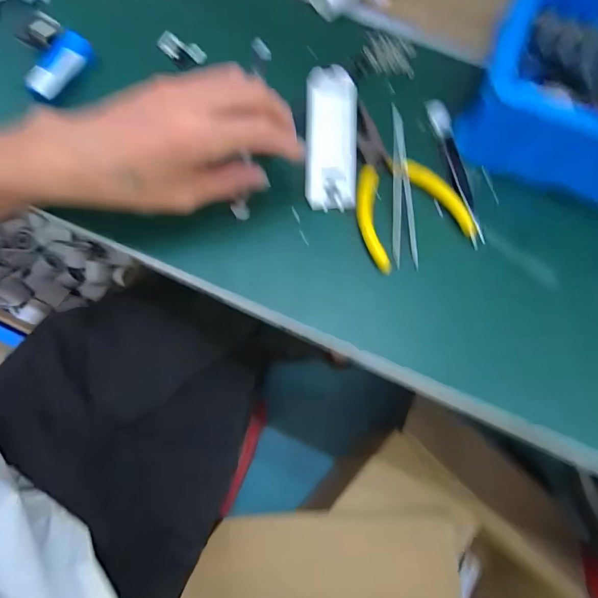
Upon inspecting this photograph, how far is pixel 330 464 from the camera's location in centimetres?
90.0

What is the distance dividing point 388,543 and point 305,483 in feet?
0.714

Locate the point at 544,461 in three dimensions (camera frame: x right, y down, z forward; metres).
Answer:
(0.540, 0.357, 0.807)

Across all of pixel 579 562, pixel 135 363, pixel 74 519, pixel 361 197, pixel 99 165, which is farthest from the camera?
pixel 579 562

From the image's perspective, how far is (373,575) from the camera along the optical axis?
712 mm

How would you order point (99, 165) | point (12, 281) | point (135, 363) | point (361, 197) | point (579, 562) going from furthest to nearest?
point (12, 281) > point (579, 562) > point (135, 363) > point (361, 197) > point (99, 165)

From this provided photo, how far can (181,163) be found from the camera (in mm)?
220

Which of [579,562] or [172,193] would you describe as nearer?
[172,193]

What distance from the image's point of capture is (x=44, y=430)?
36.1cm

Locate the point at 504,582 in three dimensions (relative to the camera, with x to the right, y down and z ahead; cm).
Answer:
(41.9, 57.7, 74.7)

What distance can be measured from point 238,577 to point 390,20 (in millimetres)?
922

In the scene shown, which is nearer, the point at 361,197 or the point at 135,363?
the point at 361,197

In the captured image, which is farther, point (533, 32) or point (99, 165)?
point (533, 32)

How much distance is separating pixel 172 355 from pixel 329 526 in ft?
2.063

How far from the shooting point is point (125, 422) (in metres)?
0.389

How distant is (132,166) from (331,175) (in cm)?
14.8

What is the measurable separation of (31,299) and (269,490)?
0.727m

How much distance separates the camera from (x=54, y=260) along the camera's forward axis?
2.934ft

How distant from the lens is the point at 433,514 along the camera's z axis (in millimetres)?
623

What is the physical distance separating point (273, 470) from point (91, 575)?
0.638m

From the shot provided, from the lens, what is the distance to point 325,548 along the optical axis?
2.540 feet

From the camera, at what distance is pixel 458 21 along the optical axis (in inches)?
15.89

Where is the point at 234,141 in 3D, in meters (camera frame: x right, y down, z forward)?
(-0.039, -0.097, 0.225)
